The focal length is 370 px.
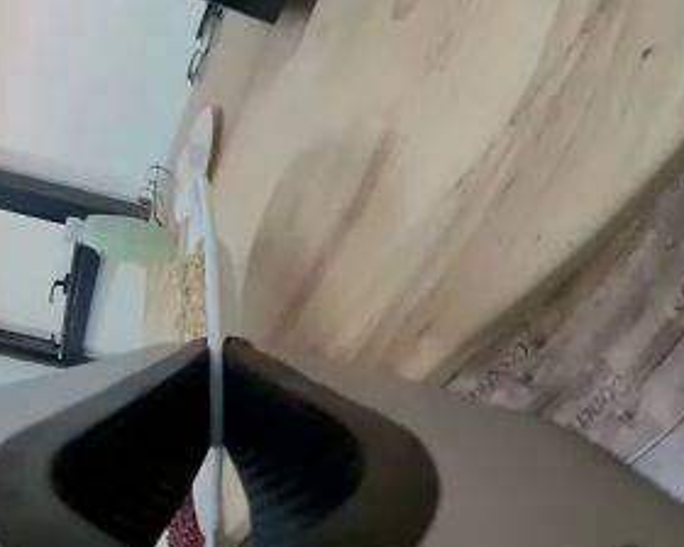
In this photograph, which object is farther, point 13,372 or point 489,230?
point 13,372

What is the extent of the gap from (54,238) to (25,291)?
335 mm

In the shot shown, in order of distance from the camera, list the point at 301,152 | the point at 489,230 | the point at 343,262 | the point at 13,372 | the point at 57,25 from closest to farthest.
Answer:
the point at 489,230 < the point at 343,262 < the point at 301,152 < the point at 57,25 < the point at 13,372

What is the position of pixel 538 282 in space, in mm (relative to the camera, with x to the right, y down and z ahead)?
(52, 4, 101)

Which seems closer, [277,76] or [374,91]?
[374,91]

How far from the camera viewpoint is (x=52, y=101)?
748 millimetres

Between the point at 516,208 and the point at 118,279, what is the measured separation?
143.3cm

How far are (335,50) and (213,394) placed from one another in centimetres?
18.7

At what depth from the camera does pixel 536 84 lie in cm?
9.9

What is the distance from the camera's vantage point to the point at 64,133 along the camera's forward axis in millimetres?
828

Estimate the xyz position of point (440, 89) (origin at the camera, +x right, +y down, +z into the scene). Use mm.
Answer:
(40, -65, 129)

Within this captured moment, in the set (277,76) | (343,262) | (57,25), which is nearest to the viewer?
(343,262)

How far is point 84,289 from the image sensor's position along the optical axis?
120.4cm

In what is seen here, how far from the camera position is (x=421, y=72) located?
0.136 meters

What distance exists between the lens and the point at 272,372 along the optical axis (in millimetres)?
97

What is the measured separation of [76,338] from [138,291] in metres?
0.410

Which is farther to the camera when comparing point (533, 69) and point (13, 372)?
point (13, 372)

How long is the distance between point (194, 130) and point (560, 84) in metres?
0.436

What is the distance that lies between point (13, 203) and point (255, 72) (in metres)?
1.069

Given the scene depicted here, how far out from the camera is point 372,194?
160mm

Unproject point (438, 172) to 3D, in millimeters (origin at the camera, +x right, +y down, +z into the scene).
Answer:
(35, -34, 131)

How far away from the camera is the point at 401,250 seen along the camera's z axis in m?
0.144

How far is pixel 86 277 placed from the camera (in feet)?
3.832
